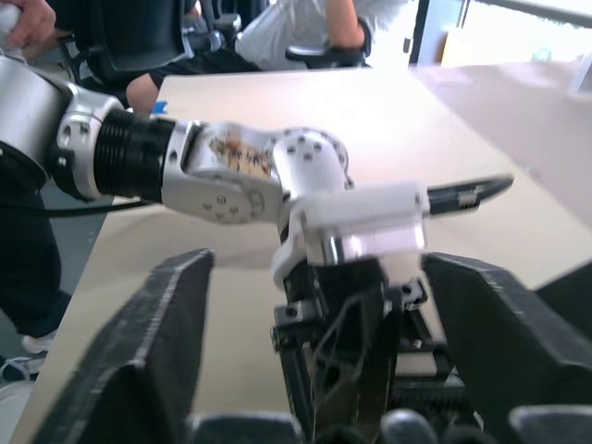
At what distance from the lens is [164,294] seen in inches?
2.79

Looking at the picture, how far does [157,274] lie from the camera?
7.8cm

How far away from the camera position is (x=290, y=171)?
0.226 m

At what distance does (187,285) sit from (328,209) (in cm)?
7.0

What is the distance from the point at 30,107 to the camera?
0.206 meters

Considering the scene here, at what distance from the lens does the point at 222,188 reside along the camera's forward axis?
23.0 centimetres

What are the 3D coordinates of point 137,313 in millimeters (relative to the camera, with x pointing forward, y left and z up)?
(66, 30, -17)

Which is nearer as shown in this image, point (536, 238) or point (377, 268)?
point (377, 268)

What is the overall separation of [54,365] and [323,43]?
1.199 m

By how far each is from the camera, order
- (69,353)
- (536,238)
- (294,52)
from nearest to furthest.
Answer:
(69,353) < (536,238) < (294,52)

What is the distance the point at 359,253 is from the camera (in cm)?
13.8

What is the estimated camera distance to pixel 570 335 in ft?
0.205

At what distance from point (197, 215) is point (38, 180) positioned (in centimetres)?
9.7

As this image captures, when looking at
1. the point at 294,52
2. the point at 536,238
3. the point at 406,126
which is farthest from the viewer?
the point at 294,52

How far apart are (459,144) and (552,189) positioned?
106 mm

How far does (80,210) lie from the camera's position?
0.254m

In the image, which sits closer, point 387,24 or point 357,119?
point 357,119

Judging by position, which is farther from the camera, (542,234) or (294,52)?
(294,52)

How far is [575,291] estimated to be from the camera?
11.2 centimetres

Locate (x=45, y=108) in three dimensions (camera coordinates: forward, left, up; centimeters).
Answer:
(21.3, 15.1, 6.6)

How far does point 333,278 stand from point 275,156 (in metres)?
0.101

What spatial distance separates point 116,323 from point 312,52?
1.174 meters

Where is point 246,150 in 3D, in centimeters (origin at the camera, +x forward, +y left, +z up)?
(23.6, 3.4, 4.5)
